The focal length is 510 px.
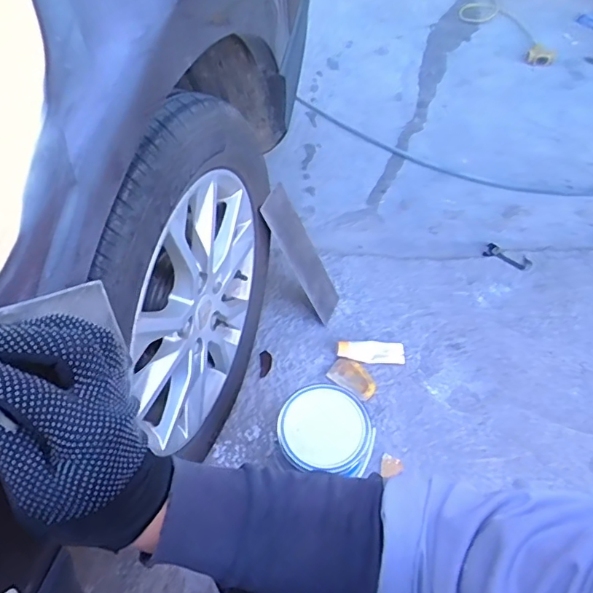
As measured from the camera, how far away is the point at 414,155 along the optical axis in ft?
4.76

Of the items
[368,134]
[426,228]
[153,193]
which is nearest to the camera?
[153,193]

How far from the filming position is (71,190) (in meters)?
0.35

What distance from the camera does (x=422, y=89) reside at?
164.4cm

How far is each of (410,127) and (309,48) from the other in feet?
1.39

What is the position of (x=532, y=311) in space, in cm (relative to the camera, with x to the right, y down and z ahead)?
(52.4, 3.3, 112.7)

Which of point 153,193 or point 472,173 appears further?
point 472,173

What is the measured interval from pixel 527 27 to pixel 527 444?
149.9cm

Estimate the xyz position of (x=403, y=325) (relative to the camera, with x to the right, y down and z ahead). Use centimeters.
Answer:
(23.8, 6.4, 112.3)

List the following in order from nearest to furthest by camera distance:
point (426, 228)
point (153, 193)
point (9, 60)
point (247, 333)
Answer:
point (9, 60) → point (153, 193) → point (247, 333) → point (426, 228)

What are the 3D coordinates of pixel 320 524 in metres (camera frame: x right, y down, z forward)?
(0.016, 0.155, 0.346)

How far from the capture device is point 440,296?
1.17 m

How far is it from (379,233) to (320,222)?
0.15 meters

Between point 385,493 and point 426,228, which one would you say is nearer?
point 385,493

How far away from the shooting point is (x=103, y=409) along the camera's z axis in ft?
1.08

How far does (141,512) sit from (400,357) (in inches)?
31.62

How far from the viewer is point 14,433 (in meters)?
0.29

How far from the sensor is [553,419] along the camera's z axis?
98.7 cm

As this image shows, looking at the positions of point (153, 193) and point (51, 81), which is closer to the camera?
point (51, 81)

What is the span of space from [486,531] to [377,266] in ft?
3.04

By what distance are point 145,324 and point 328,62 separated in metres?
1.42

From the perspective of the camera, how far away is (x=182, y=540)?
0.33m

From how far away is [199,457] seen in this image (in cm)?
83.7
